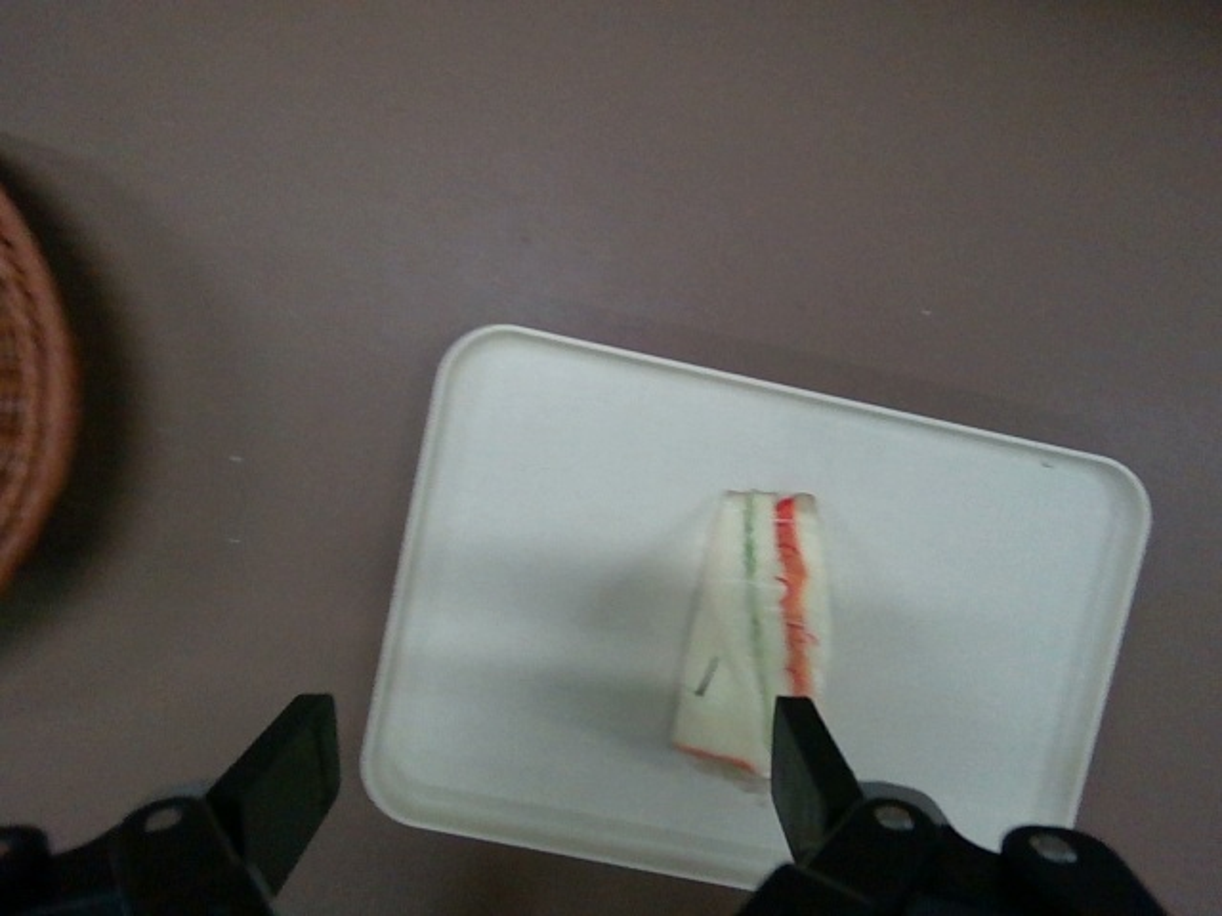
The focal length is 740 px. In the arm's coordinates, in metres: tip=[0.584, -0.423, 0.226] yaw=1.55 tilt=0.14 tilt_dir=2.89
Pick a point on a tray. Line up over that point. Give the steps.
Tray: at (554, 573)
Spot straight below the gripper: (576, 555)
Error right in the picture ~ -0.012 m
Error up in the picture ~ -0.009 m
Picture right, in the arm's axes = (cos(yaw), sin(yaw)) = (cos(1.55), sin(1.55)) = (0.021, 1.000)
Picture up, in the arm's axes = (-sin(yaw), cos(yaw)) = (-1.000, 0.021)
Move = error right * picture right + error up * picture up = -0.012 * (0.021, 1.000) + (-0.009) * (-1.000, 0.021) = (0.009, -0.012) m
Goal = tip + move = (0.584, -0.423) + (0.009, -0.012) = (0.593, -0.435) m
Length of the move = sqrt(0.009**2 + (-0.012)**2) = 0.015 m
Already lined up (within 0.02 m)? 0.015 < 0.02, so yes
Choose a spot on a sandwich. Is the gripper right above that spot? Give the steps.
Sandwich: at (755, 640)
Spot straight below the gripper: (576, 555)
Error right in the picture ~ 0.087 m
Error up in the picture ~ -0.037 m
Picture right, in the arm's axes = (cos(yaw), sin(yaw)) = (cos(1.55), sin(1.55)) = (0.021, 1.000)
Picture up, in the arm's axes = (-sin(yaw), cos(yaw)) = (-1.000, 0.021)
Move = error right * picture right + error up * picture up = 0.087 * (0.021, 1.000) + (-0.037) * (-1.000, 0.021) = (0.039, 0.086) m
Goal = tip + move = (0.584, -0.423) + (0.039, 0.086) = (0.623, -0.337) m
Length of the move = sqrt(0.039**2 + 0.086**2) = 0.094 m
Lined up (within 0.02 m)? 0.094 >= 0.02, so no
